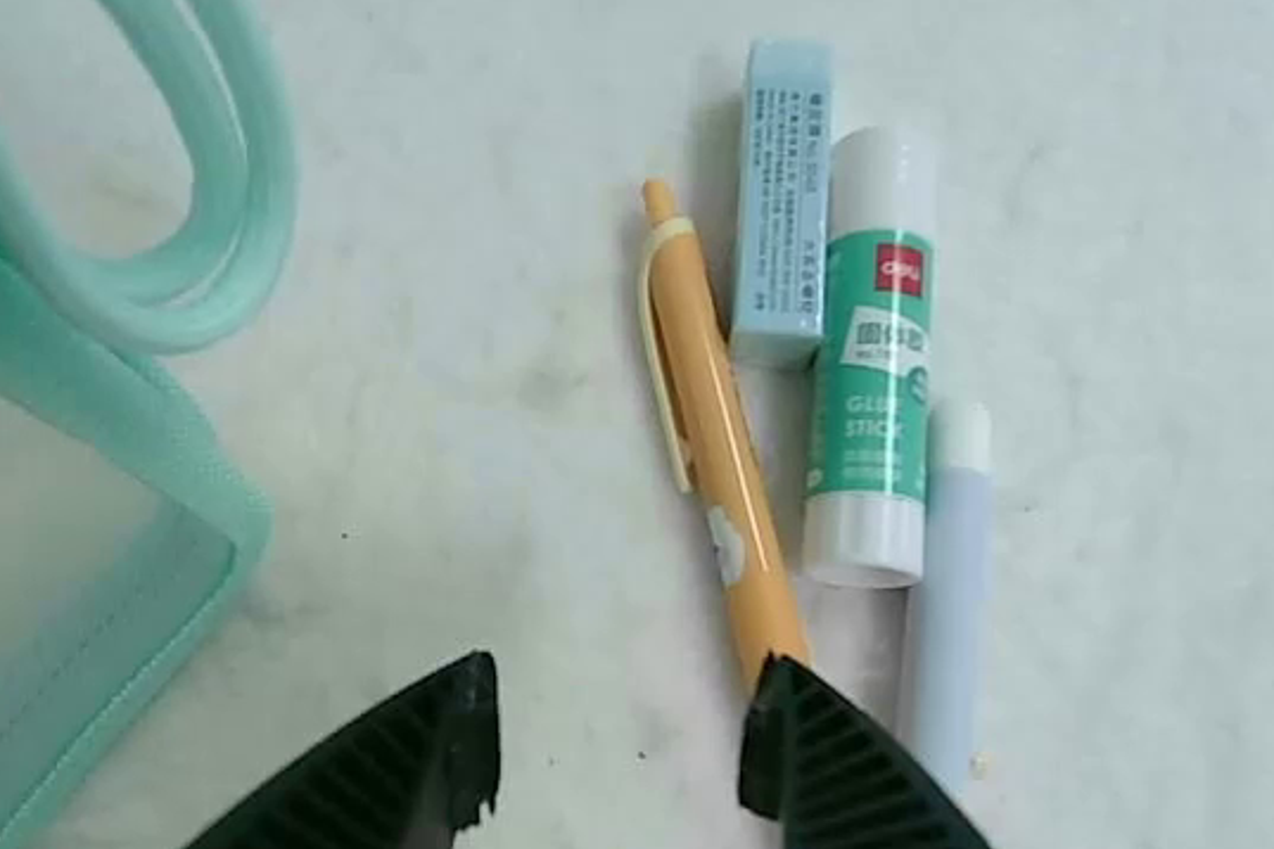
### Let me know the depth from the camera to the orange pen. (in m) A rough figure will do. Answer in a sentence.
The depth of the orange pen is 0.19 m.

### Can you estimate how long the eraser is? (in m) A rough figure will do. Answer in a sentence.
A ruler laid along the eraser would read about 0.06 m.

